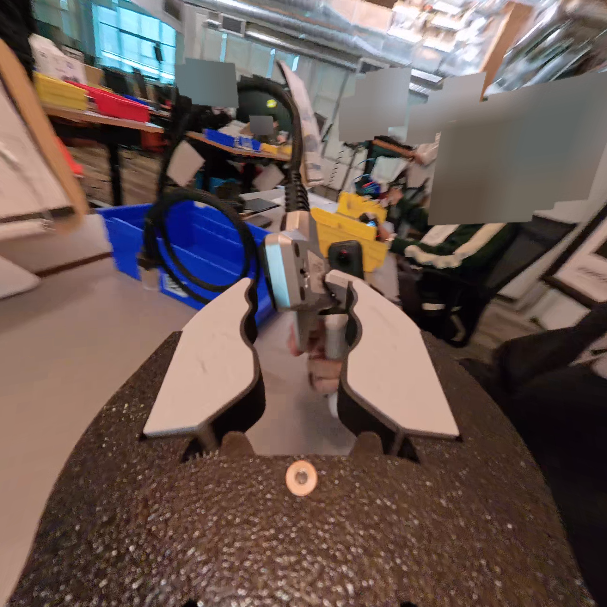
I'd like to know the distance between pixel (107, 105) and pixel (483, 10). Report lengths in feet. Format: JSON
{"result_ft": 12.3}
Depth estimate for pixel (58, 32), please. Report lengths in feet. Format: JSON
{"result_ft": 14.0}
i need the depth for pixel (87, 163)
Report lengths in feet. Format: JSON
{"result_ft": 10.3}
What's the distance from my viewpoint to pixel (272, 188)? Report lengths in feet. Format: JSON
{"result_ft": 13.3}
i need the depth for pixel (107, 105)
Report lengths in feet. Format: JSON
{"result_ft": 5.4}
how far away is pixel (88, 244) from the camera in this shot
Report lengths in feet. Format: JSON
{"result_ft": 1.6}
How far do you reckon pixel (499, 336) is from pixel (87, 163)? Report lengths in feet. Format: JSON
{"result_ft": 16.8}
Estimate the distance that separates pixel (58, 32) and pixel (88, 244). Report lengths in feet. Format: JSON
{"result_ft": 22.6}
